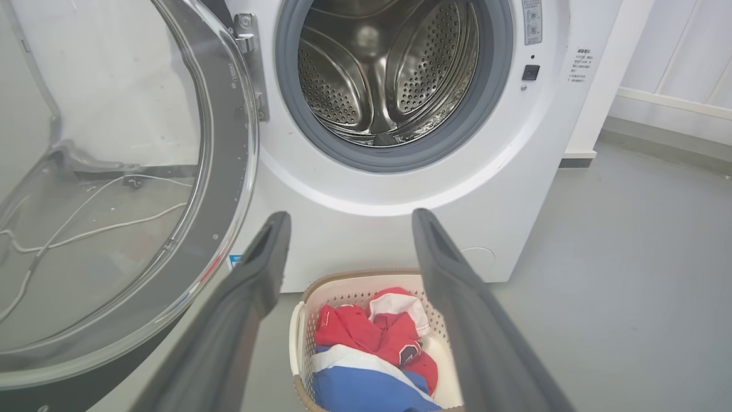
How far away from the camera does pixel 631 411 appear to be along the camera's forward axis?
52.5 cm

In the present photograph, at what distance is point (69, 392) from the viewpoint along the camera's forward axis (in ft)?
0.822

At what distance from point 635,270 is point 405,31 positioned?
0.875 m

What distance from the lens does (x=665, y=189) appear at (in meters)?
1.131

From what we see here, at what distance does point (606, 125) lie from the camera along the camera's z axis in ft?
5.303

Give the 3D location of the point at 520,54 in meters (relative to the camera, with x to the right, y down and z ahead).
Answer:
(0.229, -0.226, 0.446)

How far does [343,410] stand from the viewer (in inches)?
16.37

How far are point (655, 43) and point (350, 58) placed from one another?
62.84 inches

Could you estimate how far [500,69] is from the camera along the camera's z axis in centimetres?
45.4

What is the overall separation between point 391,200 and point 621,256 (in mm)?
742

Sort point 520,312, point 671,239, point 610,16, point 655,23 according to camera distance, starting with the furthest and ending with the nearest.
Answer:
1. point 655,23
2. point 671,239
3. point 520,312
4. point 610,16

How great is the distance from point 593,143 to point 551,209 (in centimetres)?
48.0

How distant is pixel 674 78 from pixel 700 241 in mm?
1008

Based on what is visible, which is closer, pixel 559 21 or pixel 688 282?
pixel 559 21

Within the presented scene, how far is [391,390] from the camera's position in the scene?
0.425 metres

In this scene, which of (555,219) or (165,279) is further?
(555,219)

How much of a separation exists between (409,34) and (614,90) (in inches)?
35.78

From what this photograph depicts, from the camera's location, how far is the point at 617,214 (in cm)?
100.3

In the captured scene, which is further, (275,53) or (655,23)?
(655,23)

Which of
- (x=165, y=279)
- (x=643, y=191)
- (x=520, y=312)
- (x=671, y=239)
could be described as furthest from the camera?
(x=643, y=191)

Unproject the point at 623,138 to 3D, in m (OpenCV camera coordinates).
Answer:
(1.308, -0.341, 1.514)

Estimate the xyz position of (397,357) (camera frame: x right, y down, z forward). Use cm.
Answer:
(5.1, 24.7, 50.8)

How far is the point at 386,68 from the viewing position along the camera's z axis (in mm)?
807
